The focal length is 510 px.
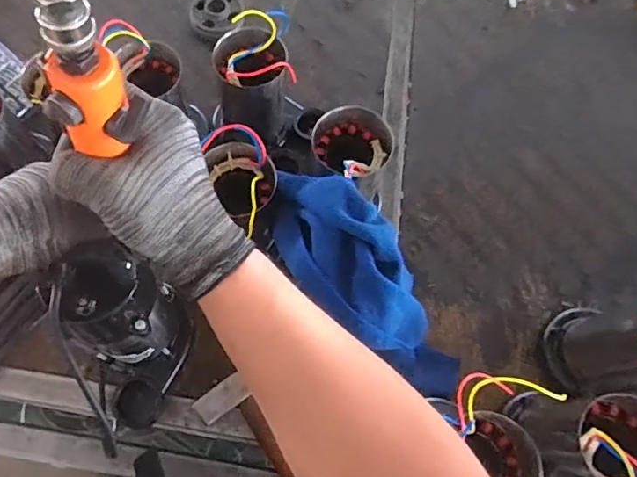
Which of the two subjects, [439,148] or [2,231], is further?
[439,148]

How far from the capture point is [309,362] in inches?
12.01

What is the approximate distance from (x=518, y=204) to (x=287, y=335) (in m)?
0.566

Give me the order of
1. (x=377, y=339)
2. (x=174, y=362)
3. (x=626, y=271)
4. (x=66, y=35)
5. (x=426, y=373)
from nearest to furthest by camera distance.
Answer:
(x=66, y=35) → (x=377, y=339) → (x=174, y=362) → (x=426, y=373) → (x=626, y=271)

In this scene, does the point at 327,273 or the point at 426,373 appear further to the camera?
the point at 426,373

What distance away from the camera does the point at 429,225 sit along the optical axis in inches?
29.30

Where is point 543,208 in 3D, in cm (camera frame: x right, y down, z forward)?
(31.8, -4.4, 78.5)

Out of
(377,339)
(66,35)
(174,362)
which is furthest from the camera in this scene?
(174,362)

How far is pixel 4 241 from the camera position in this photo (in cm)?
31.2

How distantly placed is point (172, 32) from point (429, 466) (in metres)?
0.813

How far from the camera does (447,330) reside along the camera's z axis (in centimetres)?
70.4

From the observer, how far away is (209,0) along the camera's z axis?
2.707ft

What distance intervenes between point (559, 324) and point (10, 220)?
2.112 ft

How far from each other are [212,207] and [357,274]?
210mm

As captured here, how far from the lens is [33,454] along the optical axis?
58.1 centimetres

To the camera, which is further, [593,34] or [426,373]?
[593,34]

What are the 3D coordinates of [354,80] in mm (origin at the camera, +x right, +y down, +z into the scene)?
(54, -254, 828)

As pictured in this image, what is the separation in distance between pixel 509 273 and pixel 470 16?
17.41 inches

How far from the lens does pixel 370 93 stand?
0.821m

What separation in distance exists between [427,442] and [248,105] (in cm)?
50.5

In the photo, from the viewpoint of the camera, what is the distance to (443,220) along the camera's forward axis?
29.51 inches

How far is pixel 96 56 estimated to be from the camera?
0.237 meters

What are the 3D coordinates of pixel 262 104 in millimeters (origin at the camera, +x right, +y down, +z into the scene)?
(-75, -177, 664)
